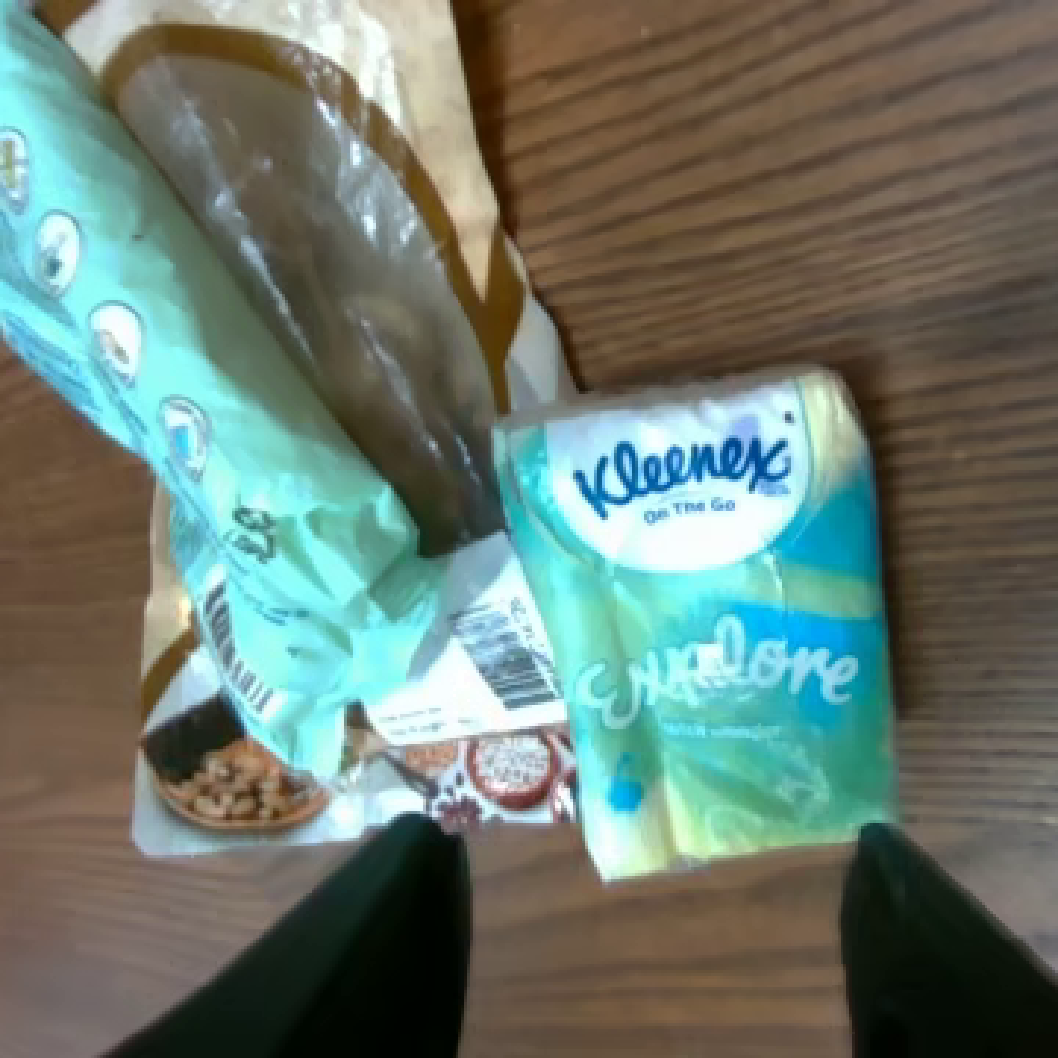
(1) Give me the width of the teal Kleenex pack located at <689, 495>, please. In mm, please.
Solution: 49 mm
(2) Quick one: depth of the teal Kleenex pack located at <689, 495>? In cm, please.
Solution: 13.3 cm
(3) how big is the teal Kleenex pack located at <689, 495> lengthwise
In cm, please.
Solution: 7.1 cm
